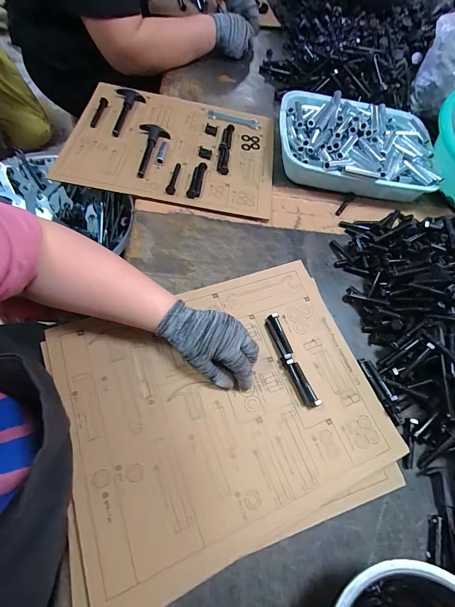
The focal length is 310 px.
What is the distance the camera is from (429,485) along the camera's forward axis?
400 mm

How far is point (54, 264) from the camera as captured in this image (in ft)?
1.10

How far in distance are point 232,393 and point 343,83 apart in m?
0.74

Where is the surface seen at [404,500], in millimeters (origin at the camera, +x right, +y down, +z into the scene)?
(218, 242, 388)

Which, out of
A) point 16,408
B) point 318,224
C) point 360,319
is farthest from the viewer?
point 318,224

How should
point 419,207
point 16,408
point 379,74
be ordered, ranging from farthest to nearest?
point 379,74, point 419,207, point 16,408

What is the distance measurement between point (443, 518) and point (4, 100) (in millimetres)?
2239

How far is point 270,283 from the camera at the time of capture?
481 mm

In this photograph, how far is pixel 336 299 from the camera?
0.51 m

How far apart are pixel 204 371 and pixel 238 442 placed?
93 mm

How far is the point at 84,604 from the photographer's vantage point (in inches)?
11.61

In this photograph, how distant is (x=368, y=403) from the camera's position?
0.42 m

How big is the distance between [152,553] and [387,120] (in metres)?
0.82

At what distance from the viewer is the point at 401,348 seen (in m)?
0.45

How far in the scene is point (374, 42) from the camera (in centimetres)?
77.3

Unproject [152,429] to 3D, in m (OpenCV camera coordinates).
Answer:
(-0.087, 0.147, 0.370)

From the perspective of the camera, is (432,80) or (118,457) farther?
(432,80)

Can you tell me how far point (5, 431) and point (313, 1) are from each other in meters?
1.33

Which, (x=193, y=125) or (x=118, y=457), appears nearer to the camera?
(x=118, y=457)

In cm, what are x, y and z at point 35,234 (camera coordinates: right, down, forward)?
(-19.6, -7.1, 32.1)

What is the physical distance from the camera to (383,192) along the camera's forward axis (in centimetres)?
60.5

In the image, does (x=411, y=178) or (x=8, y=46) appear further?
(x=8, y=46)

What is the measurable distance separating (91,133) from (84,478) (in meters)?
0.59
